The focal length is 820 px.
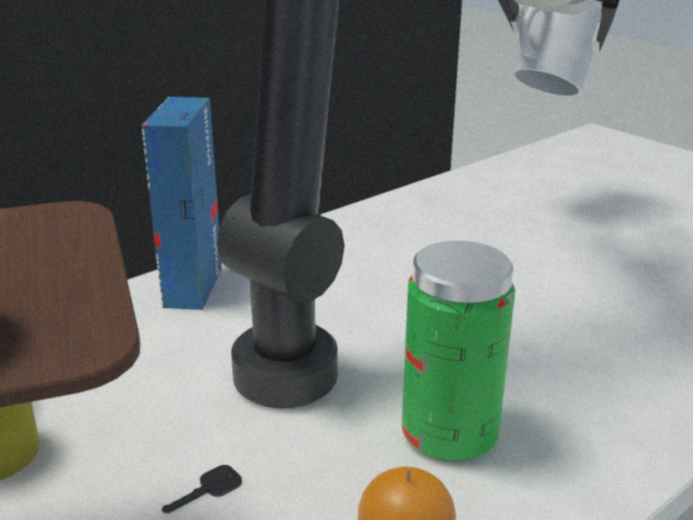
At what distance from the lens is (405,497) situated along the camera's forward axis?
49.3 cm

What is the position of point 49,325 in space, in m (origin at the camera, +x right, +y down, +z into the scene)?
(-0.132, 0.029, 0.365)

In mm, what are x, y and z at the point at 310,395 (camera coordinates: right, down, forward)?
(-29, 108, 656)

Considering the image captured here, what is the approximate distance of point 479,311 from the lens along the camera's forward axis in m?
0.541

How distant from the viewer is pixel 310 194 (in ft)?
1.986

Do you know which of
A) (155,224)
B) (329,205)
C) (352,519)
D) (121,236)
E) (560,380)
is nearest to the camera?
(352,519)

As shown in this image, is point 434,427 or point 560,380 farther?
point 560,380

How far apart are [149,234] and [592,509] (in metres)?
0.818

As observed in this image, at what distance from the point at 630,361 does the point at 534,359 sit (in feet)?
0.275

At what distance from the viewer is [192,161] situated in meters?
0.733

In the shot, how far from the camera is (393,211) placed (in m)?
1.006

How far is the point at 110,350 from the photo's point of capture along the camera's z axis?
0.348 meters

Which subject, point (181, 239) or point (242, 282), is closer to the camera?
point (181, 239)

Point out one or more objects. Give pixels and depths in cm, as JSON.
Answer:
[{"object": "box", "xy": [183, 200], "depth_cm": 74.2}, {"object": "jar", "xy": [456, 348], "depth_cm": 55.3}, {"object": "key", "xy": [210, 484], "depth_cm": 57.7}, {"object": "mug", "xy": [556, 50], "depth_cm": 87.1}]

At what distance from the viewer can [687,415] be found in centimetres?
65.4

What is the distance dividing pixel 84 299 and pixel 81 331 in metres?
0.029

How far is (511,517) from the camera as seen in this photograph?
55.5cm

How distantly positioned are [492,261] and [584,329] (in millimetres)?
246
